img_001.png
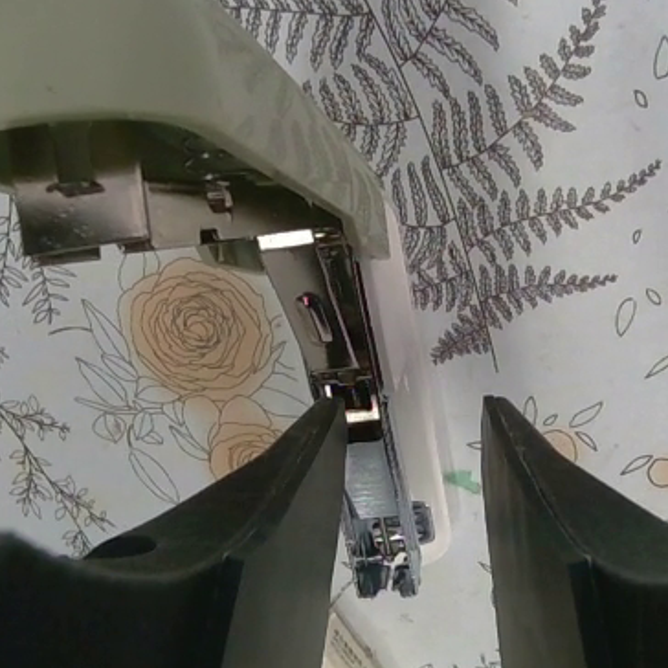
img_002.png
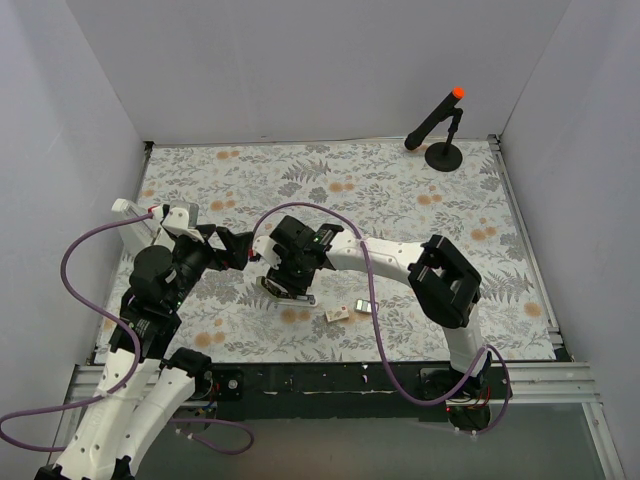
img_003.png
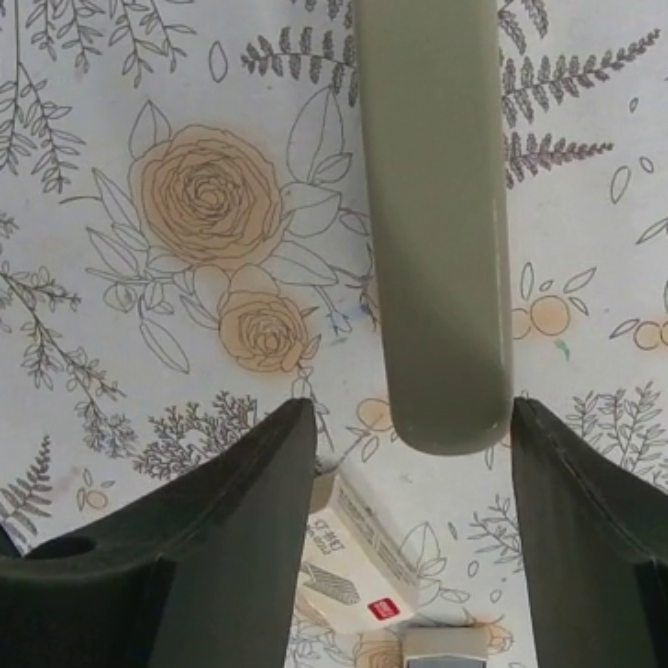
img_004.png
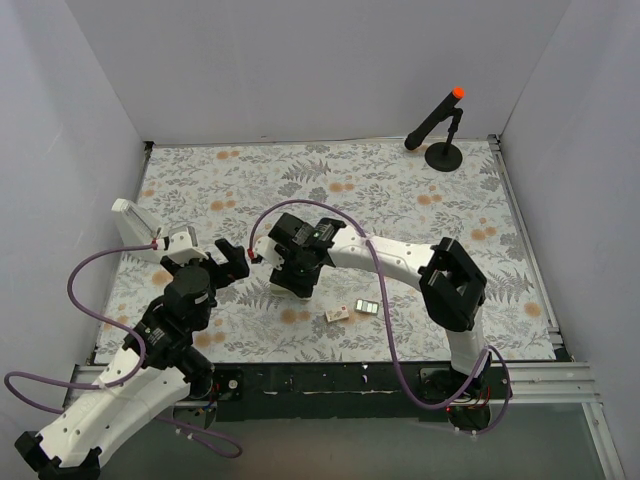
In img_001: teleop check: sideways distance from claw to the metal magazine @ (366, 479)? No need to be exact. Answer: It's 1 centimetre left.
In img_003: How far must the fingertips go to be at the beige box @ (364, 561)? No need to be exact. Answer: The gap is 10 centimetres.
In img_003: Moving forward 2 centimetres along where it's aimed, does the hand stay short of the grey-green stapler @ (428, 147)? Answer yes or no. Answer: yes
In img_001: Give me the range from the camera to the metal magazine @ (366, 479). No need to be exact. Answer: The metal magazine @ (366, 479) sits about 17 centimetres away.
